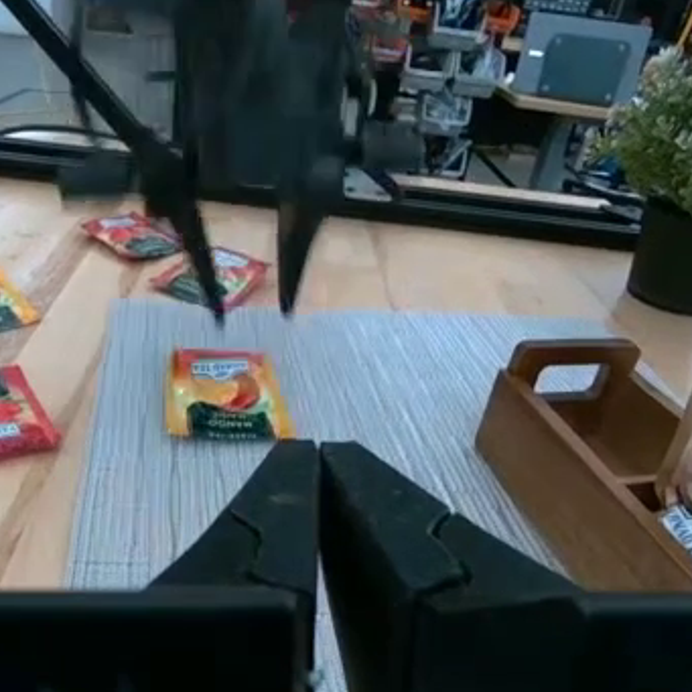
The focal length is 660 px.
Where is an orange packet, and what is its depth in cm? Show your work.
Position in the image: (222, 396)
Opposite edges: (165, 393), (279, 393)
Size in the image = 279 − 165 = 114 px
Real size ≈ 6.3 cm
Distance = focal length × real size / size in the image = 660 × 6.3 / 114 = 36.5 cm
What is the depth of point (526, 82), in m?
1.993
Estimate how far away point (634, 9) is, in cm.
317.4
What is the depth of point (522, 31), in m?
2.017
